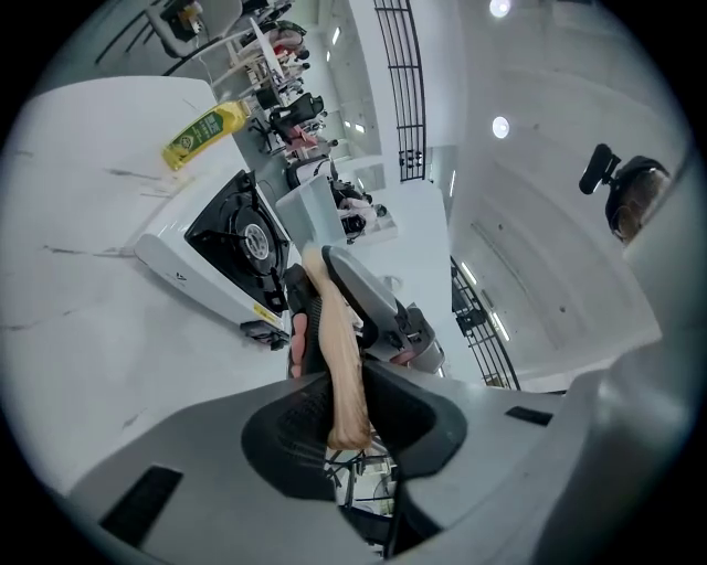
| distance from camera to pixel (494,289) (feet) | 15.2 |
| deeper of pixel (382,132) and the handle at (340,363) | pixel (382,132) |
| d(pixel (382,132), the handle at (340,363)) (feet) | 15.7 |
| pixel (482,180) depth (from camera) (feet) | 12.4 |
